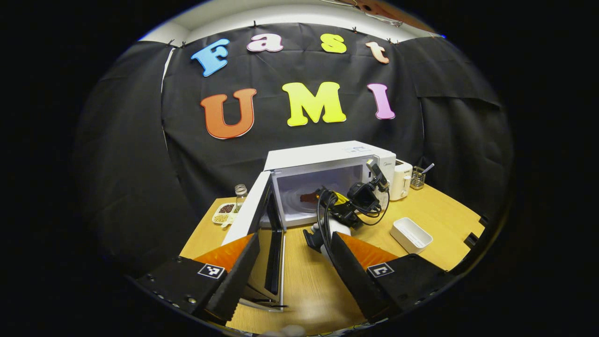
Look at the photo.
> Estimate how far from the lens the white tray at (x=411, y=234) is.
31.6 cm
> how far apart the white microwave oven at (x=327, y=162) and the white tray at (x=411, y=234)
37.0 cm
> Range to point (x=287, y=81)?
68.4 cm
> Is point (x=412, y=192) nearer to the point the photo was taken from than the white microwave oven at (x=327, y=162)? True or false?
false
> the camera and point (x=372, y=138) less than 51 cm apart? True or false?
false
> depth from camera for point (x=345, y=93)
75.1 cm
